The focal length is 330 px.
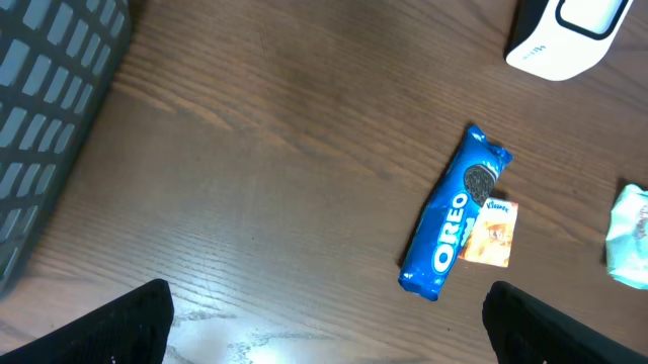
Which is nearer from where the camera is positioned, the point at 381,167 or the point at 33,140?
the point at 33,140

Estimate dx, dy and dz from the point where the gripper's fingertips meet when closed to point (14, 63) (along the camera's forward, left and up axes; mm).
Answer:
(90, 176, 102)

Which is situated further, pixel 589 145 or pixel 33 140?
pixel 589 145

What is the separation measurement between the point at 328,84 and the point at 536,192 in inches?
11.28

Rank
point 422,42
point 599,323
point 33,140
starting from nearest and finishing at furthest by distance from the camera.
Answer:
1. point 33,140
2. point 422,42
3. point 599,323

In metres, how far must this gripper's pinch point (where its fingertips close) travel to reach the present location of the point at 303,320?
0.283

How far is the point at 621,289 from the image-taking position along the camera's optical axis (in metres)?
0.420

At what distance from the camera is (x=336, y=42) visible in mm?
366

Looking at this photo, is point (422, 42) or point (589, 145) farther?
point (589, 145)

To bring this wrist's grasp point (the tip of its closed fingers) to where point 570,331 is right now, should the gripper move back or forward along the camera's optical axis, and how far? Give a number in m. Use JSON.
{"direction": "back", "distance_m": 0.031}

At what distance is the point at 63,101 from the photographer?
245 millimetres

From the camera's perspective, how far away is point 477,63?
394 millimetres

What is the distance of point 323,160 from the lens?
36.1 cm

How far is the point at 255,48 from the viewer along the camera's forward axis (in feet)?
1.152

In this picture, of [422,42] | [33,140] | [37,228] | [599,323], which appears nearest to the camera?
[33,140]

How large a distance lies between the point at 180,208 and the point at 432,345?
1.043 ft

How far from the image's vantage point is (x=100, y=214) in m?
0.322

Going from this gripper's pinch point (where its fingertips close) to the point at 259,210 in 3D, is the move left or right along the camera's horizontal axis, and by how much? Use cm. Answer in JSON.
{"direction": "left", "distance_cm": 7.0}

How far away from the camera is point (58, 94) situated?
0.772 feet

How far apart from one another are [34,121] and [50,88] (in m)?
0.025

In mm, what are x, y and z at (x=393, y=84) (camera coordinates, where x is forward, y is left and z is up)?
(376, -76, 113)

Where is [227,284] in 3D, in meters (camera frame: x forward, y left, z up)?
(0.341, 0.103, -0.106)

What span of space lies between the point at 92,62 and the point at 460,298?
1.425 feet

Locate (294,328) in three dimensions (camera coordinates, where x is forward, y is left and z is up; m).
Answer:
(0.351, 0.035, -0.156)

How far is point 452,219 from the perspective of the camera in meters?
0.349

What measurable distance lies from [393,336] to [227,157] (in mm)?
269

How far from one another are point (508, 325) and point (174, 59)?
36.5 centimetres
